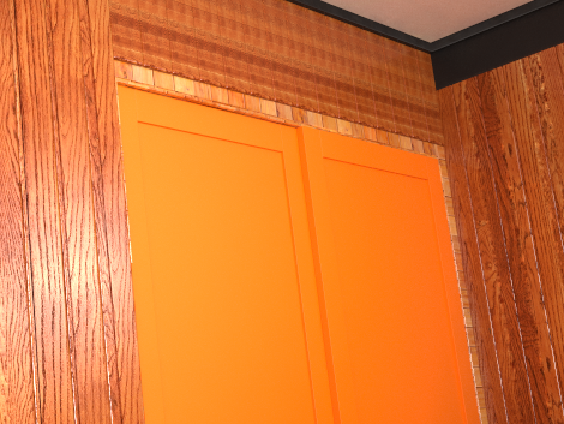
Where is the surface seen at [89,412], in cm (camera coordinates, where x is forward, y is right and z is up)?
(273, -50, -52)

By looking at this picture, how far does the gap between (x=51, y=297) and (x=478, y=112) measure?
223 centimetres

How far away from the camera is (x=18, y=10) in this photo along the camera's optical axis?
2878 millimetres

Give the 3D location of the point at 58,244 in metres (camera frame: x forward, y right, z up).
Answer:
(2.79, -0.59, -0.09)

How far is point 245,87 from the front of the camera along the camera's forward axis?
11.6ft

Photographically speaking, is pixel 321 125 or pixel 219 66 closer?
pixel 219 66

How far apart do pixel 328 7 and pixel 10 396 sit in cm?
205

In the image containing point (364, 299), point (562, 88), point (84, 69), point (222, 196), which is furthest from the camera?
point (562, 88)

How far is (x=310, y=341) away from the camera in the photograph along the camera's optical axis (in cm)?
353

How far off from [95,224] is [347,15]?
160 cm

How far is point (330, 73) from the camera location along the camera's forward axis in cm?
393

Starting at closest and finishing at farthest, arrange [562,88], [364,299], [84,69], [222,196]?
[84,69] → [222,196] → [364,299] → [562,88]

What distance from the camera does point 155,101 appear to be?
3258 millimetres

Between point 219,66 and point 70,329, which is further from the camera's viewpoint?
point 219,66

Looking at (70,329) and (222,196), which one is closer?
(70,329)

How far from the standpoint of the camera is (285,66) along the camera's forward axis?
373 centimetres

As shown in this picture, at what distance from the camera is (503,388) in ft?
13.6

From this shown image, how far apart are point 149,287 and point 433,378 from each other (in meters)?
1.40

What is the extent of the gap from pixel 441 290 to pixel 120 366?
5.61 feet

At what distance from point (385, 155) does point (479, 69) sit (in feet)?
1.99

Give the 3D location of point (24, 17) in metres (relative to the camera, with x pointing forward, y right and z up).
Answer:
(2.89, -0.70, 0.53)

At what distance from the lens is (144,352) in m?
2.98

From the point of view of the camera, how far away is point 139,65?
3.19m
